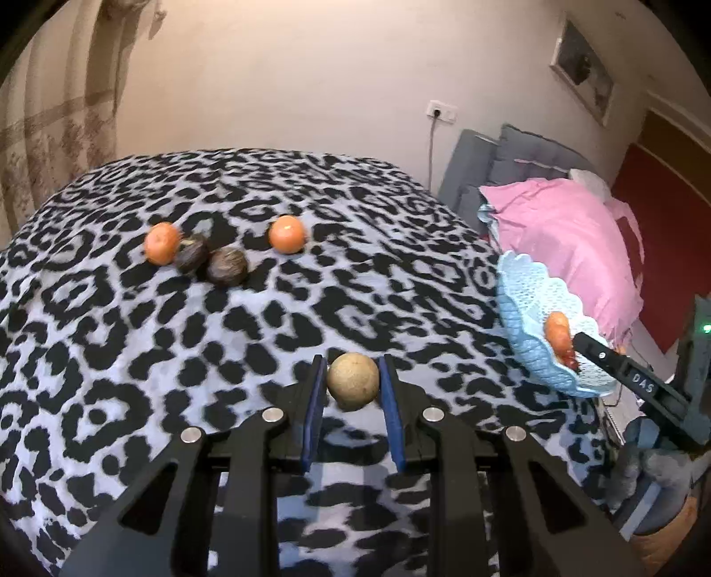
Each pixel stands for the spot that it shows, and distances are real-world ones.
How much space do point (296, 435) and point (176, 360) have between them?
0.461 feet

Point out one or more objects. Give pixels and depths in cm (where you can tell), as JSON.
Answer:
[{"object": "pale blue basket", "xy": [524, 310]}, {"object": "round tan fruit", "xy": [353, 381], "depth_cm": 11.2}, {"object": "leopard-print cloth", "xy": [111, 355]}]

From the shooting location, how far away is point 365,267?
291 millimetres

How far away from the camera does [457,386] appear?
8.36 inches

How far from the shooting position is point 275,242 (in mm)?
262

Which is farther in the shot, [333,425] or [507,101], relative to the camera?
[507,101]

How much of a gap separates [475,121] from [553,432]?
5.157 ft

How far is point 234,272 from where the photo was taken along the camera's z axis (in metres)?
0.219

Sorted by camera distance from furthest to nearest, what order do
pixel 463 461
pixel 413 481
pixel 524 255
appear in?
pixel 524 255 > pixel 413 481 > pixel 463 461

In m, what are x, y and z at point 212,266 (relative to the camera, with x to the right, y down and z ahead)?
(-0.121, -0.023, 0.214)

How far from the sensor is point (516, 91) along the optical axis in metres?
1.084

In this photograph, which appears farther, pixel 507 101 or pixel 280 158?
pixel 507 101

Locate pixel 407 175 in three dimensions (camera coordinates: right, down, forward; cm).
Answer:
(12.4, -26.4, 56.9)

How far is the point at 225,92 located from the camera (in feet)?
2.623

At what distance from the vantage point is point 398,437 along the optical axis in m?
0.074

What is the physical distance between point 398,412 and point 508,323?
201mm

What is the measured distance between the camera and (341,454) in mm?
152

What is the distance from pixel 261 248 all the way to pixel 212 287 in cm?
7.3
